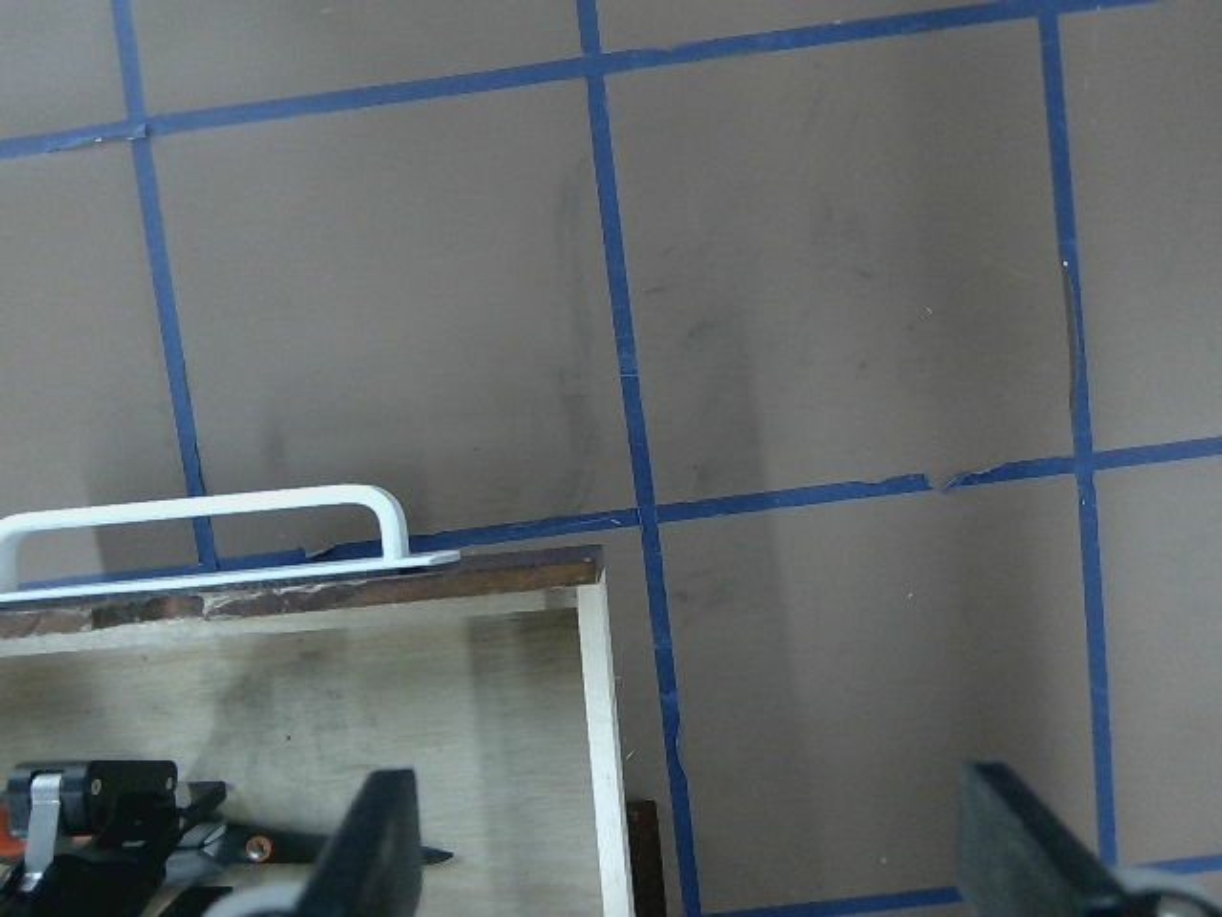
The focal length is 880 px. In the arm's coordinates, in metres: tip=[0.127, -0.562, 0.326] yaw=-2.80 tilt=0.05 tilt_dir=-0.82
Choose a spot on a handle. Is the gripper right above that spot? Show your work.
Handle: pixel (333, 495)
Going straight down, the gripper lands at: (652, 538)
Offset right in the image ≈ -0.124 m
Offset up in the image ≈ 0.039 m
Image right, in the arm's axes = (cos(yaw), sin(yaw)) = (cos(-2.80), sin(-2.80)) = (-0.942, -0.335)
Image up, in the arm's axes = (-sin(yaw), cos(yaw)) = (0.335, -0.942)
Move = offset right * image right + offset up * image up = -0.124 * (-0.942, -0.335) + 0.039 * (0.335, -0.942) = (0.130, 0.005) m
New position = tip + move = (0.127, -0.562) + (0.130, 0.005) = (0.257, -0.557) m
Distance to move = sqrt(0.130^2 + 0.005^2) = 0.130 m
Lined up (within 0.02 m)? 0.130 >= 0.02, so no
